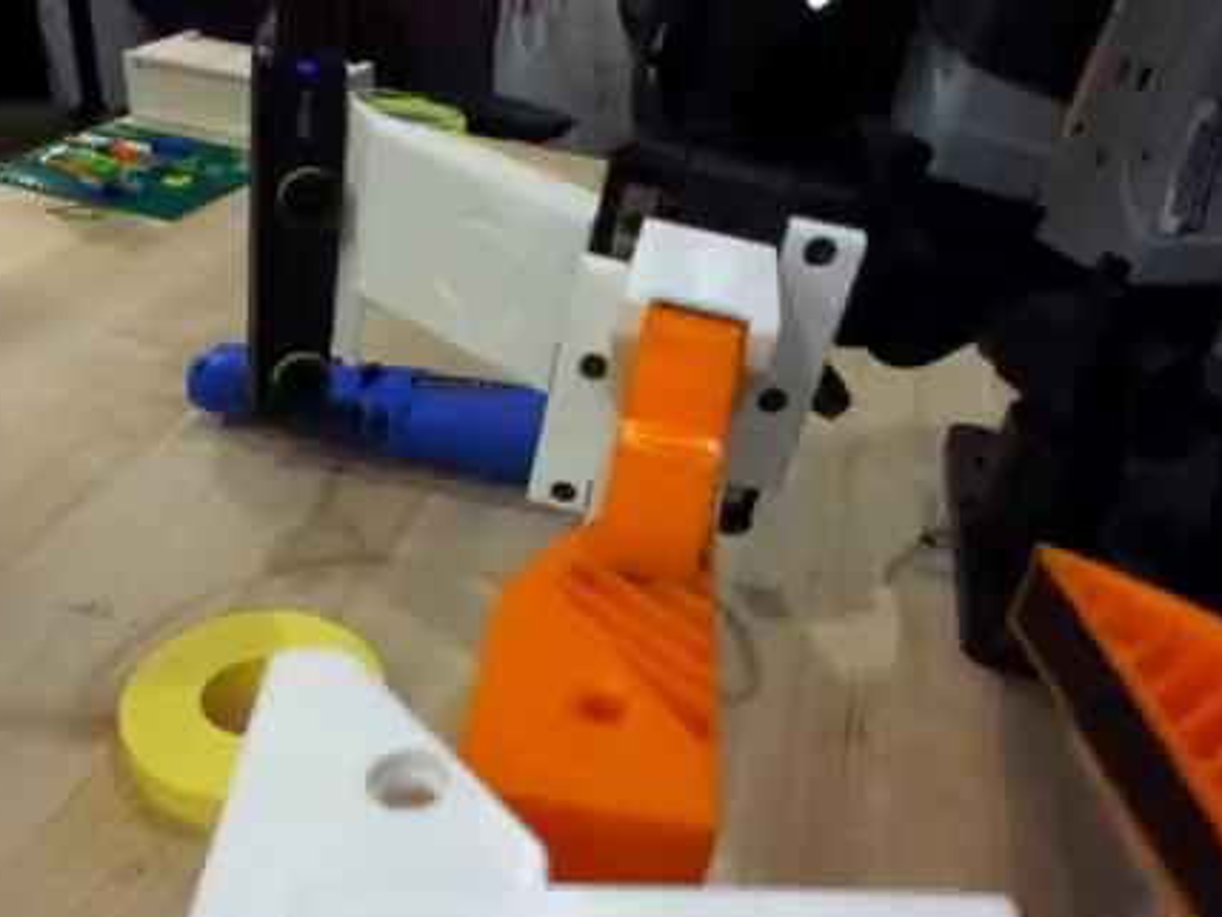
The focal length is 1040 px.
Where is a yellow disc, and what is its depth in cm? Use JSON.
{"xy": [189, 689], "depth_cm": 35.5}
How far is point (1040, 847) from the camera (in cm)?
35.5
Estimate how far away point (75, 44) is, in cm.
247.0
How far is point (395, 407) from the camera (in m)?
0.487
